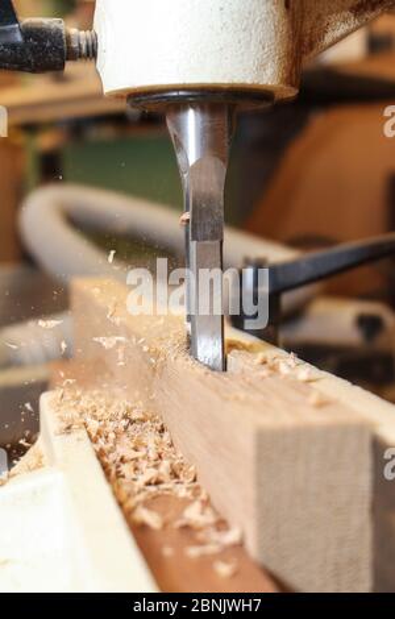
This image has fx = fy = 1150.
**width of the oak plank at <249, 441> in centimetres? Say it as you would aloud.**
five centimetres

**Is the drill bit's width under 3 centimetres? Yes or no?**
yes

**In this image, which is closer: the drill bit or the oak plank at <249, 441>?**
the oak plank

